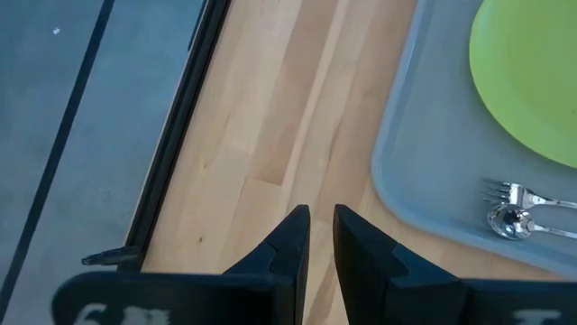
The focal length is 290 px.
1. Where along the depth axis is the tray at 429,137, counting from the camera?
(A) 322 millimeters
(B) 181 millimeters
A
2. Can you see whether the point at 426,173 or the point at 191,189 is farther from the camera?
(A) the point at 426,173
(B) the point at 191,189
B
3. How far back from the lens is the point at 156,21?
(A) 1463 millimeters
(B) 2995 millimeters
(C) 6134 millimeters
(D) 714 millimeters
A
